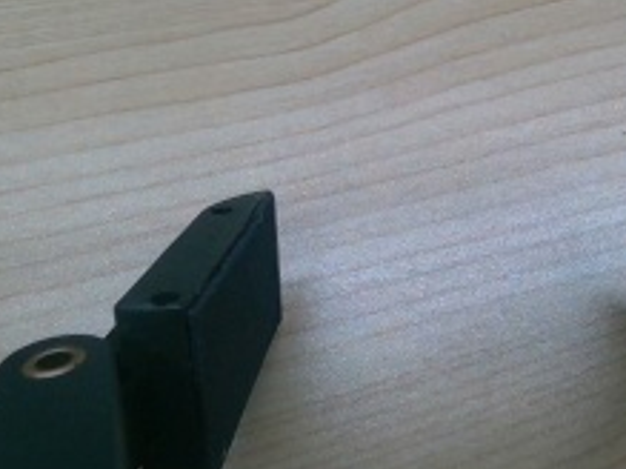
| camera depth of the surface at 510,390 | 10.1cm |
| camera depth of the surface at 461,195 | 11.7cm |
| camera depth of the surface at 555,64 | 12.9cm |
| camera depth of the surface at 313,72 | 13.5cm |
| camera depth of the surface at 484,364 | 10.3cm |
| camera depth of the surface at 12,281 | 12.0cm |
